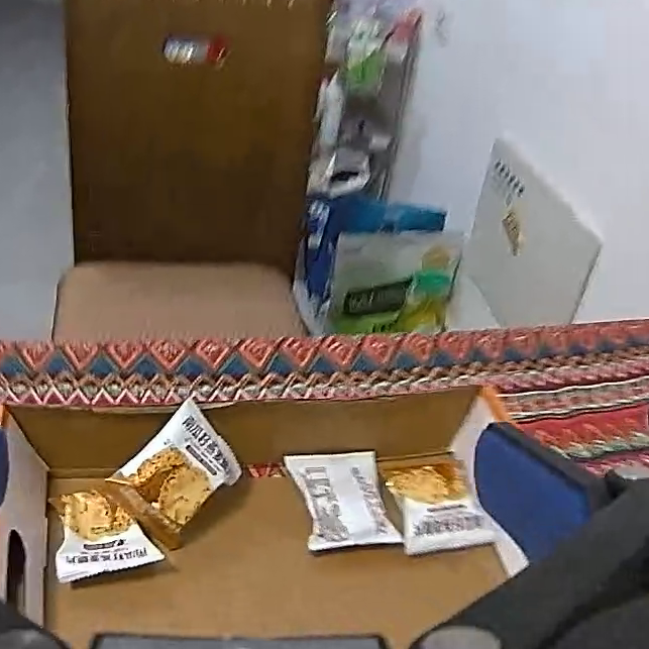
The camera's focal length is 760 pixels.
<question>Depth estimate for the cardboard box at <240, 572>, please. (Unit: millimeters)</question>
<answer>439 mm</answer>
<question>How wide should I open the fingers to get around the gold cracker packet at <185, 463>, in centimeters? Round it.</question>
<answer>5 cm</answer>
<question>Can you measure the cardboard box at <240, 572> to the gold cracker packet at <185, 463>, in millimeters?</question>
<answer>78 mm</answer>
